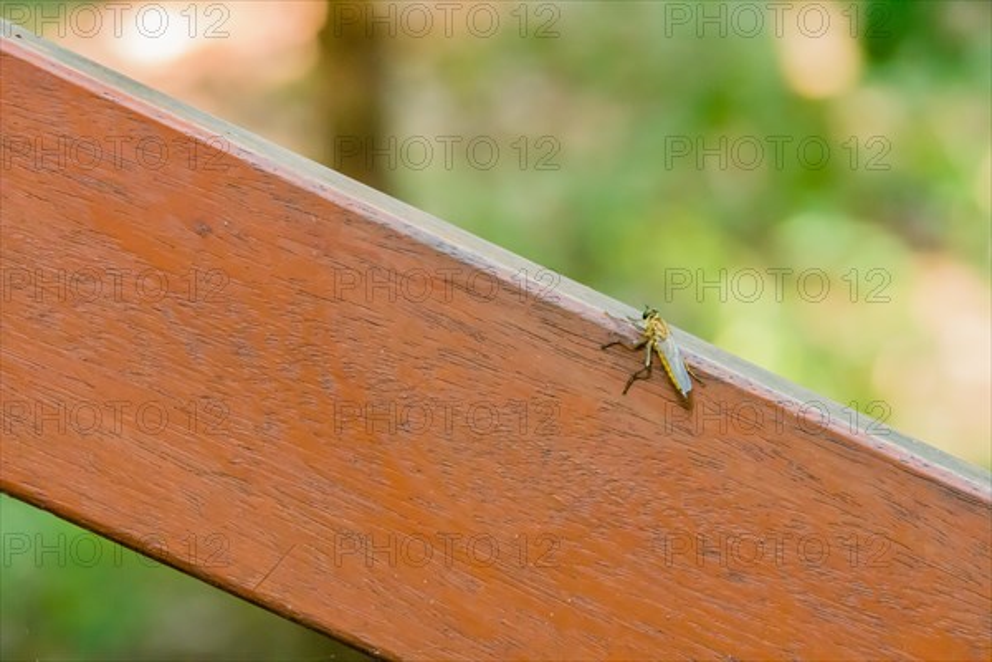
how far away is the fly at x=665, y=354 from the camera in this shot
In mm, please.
377 millimetres.
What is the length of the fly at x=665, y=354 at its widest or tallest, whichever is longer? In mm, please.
22 millimetres.
